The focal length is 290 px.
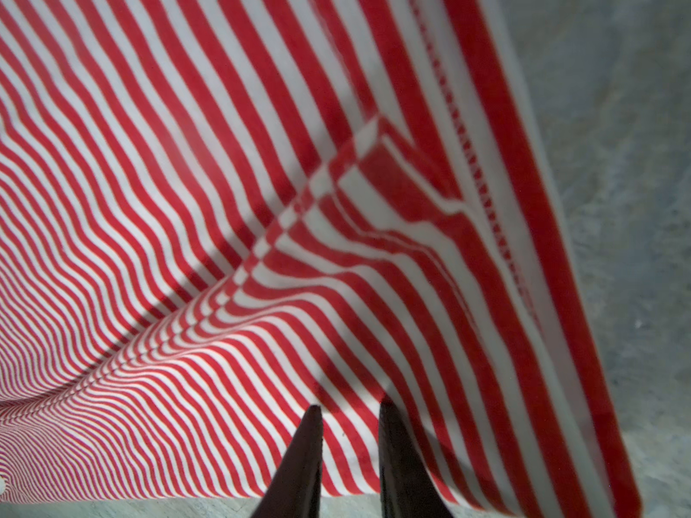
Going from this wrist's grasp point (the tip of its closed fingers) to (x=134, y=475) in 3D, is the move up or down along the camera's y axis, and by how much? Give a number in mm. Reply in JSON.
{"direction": "down", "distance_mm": 78}

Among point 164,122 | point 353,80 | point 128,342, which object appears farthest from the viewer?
point 128,342

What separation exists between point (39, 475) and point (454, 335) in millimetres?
369

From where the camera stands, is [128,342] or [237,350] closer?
[237,350]

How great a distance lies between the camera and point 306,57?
0.064 m

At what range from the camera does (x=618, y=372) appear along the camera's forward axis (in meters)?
0.067

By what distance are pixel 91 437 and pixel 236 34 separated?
23.8cm

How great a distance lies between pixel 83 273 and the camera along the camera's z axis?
0.124m

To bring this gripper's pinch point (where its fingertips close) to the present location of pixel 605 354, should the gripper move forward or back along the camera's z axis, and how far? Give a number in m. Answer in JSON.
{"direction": "back", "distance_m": 0.029}

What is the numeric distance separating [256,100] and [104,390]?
17.0cm

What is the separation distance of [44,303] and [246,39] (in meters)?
0.162

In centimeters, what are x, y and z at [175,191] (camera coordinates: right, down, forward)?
(-5.3, -2.0, 9.1)

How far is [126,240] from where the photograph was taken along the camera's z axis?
0.107 meters

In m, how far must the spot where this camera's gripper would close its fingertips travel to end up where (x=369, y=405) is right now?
0.010

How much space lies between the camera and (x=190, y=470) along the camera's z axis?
157 mm

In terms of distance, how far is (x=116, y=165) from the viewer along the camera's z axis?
9.5 cm

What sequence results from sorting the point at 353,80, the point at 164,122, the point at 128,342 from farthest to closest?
1. the point at 128,342
2. the point at 164,122
3. the point at 353,80

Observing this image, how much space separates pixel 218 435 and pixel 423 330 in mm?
114

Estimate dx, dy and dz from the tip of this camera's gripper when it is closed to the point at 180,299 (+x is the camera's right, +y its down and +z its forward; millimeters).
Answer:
(-62, -35, 16)

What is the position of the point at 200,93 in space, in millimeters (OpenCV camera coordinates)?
(-38, -41, 76)

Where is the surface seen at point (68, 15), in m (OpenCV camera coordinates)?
(-0.075, -0.062, 0.078)

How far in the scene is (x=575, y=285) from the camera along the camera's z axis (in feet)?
0.206

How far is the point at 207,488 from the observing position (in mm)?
156

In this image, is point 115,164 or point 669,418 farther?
point 115,164

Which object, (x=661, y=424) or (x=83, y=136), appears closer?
(x=661, y=424)

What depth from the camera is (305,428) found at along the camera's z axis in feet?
0.265

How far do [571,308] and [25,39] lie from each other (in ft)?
0.532
